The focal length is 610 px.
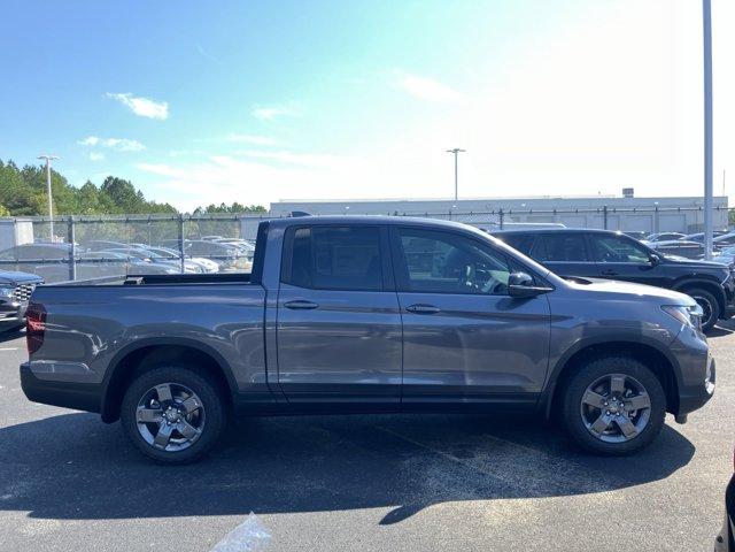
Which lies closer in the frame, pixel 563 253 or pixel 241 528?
pixel 241 528

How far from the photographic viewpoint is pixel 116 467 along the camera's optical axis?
4703 millimetres

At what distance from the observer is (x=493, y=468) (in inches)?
180

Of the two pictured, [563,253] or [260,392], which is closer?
[260,392]

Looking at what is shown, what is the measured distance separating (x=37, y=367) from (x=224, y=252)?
14091 mm

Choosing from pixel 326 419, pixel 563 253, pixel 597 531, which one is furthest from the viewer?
pixel 563 253

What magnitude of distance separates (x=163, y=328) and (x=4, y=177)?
79670 mm

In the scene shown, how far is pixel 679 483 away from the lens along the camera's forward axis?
13.9 feet

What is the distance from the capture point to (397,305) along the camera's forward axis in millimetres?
4527

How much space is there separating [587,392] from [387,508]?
1.83 m

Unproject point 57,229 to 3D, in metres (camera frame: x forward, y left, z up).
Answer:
(20.55, 10.48, 1.58)

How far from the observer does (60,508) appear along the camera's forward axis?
13.1 ft

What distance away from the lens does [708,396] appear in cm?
470

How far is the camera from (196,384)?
4633 mm

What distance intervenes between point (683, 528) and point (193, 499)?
10.2ft

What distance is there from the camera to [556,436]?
525 centimetres

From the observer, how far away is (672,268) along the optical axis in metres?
9.89

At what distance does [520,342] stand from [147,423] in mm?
2917

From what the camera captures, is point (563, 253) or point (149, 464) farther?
point (563, 253)

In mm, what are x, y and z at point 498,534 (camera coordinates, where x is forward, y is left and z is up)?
(3588, -778, -1525)

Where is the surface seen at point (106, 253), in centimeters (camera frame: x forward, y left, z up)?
(1692, 729, 62)

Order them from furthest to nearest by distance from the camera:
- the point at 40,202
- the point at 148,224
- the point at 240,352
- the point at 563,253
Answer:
the point at 40,202
the point at 148,224
the point at 563,253
the point at 240,352

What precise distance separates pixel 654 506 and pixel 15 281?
412 inches
